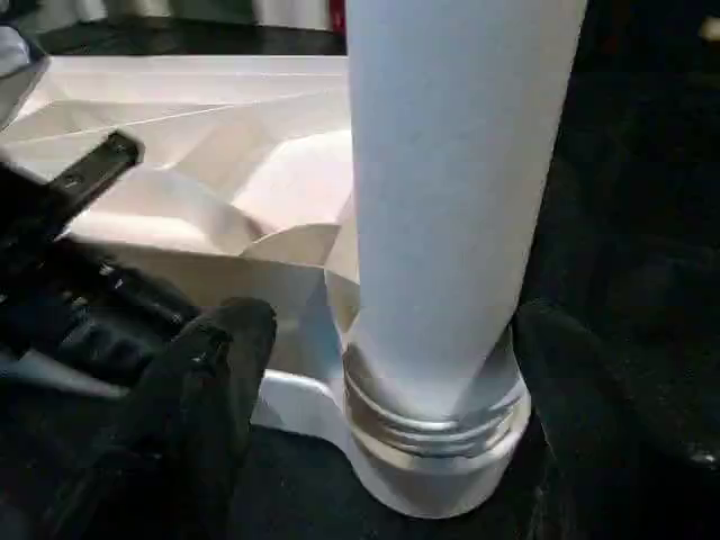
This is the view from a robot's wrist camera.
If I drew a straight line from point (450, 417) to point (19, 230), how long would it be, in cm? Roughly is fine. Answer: Estimated: 16 centimetres.
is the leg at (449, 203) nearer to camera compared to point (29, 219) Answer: yes
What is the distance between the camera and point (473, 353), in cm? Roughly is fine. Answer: Around 10 centimetres.
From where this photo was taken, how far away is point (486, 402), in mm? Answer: Somewhere near 104 millimetres.
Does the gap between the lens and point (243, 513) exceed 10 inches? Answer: no
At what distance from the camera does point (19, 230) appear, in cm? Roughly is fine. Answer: 15 centimetres from the camera.
